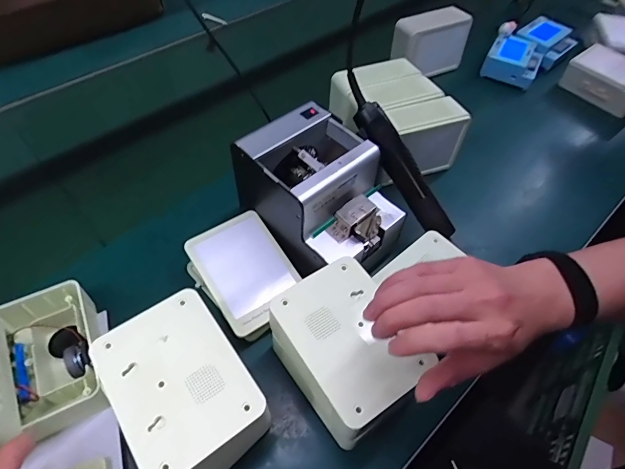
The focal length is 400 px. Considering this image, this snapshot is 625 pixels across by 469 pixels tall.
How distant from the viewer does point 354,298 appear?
386 mm

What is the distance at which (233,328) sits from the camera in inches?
17.34

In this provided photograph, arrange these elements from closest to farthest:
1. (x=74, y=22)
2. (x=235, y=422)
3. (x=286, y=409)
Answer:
(x=235, y=422)
(x=286, y=409)
(x=74, y=22)

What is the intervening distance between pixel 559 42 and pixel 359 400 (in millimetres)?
769

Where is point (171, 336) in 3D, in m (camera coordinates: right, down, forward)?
(-0.125, 0.090, 0.352)

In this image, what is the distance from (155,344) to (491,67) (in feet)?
2.461

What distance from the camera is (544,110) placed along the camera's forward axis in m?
0.766

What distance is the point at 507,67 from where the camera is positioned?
743 millimetres

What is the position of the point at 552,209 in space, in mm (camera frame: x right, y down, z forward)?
(566, -59, 937)

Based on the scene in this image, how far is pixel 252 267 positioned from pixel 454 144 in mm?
347

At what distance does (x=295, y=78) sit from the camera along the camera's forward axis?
640 millimetres

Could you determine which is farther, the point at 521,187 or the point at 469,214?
the point at 469,214

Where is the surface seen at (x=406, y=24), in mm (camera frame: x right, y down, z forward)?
(174, -390, 737)

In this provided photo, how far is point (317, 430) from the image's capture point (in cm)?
41.7

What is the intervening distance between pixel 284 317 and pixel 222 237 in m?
0.166

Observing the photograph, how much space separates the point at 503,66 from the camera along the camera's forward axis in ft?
2.450

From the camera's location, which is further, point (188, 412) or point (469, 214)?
point (469, 214)

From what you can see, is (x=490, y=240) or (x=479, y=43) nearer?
(x=479, y=43)

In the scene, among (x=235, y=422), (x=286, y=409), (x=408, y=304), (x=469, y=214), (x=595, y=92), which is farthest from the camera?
(x=469, y=214)

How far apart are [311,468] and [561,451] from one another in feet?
2.078

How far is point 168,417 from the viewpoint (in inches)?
12.47

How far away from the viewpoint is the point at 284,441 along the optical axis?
41.2 cm

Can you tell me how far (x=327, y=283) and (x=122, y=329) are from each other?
7.59 inches
